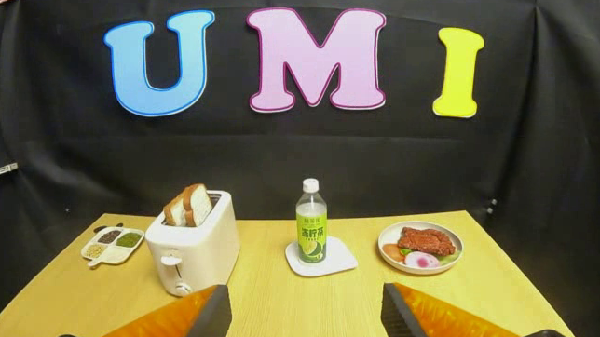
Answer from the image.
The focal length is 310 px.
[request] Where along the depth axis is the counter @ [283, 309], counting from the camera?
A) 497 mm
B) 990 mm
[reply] A
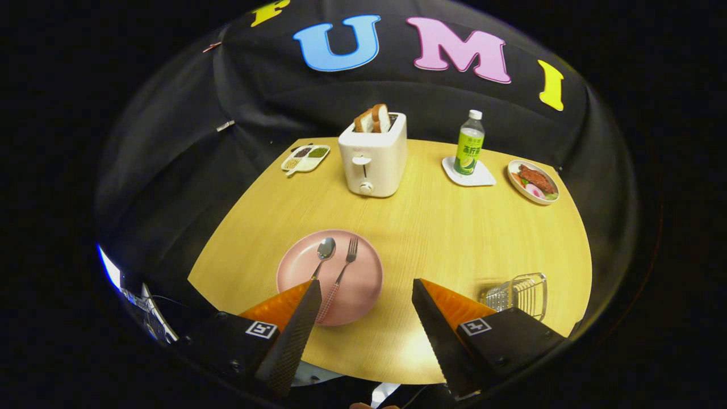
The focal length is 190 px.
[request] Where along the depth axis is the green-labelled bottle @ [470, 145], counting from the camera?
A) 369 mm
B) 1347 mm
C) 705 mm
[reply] A
